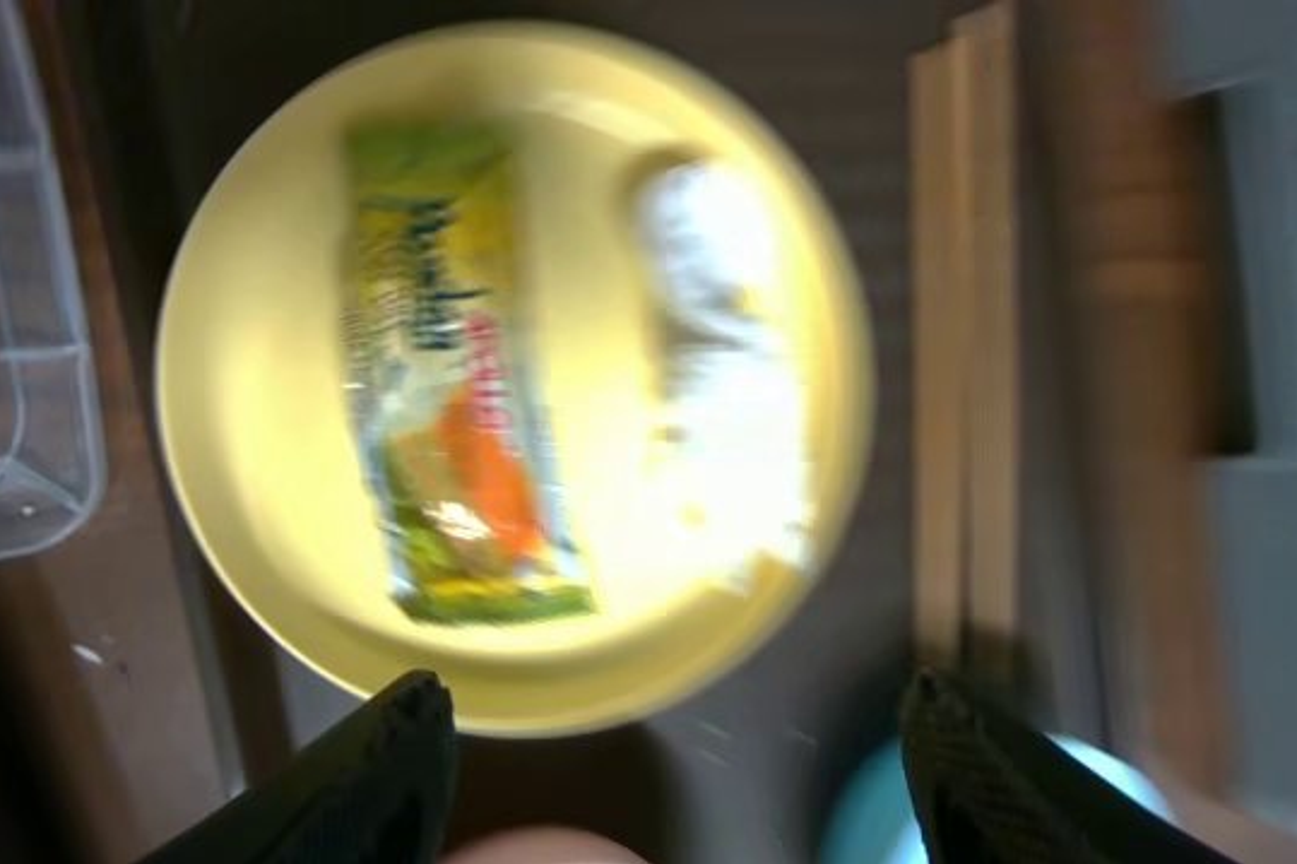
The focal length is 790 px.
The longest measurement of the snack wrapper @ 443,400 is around 13 cm.
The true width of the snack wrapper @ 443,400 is 5 cm.
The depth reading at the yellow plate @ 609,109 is 22 cm.
